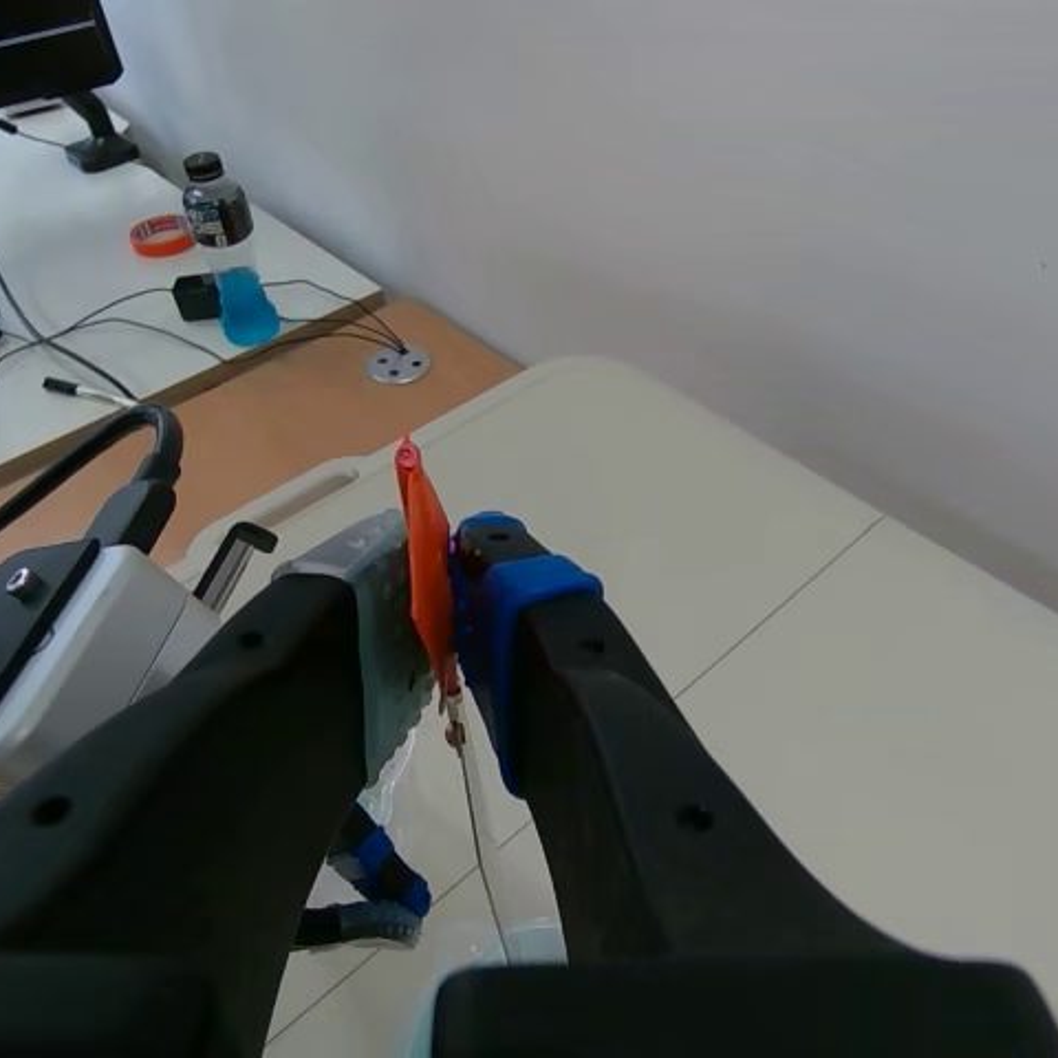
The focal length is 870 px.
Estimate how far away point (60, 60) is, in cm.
119.7
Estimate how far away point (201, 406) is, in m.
1.00
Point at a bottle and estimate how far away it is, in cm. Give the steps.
Location: (217, 203)
Edges: (198, 152), (261, 343)
Size in the image = √((261 − 198)² + (343 − 152)²) = 201 px
Real size ≈ 22.8 cm
Distance from the camera = focal length × real size ÷ size in the image = 870 × 22.8 ÷ 201 = 98.7 cm
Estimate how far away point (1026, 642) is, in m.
0.48
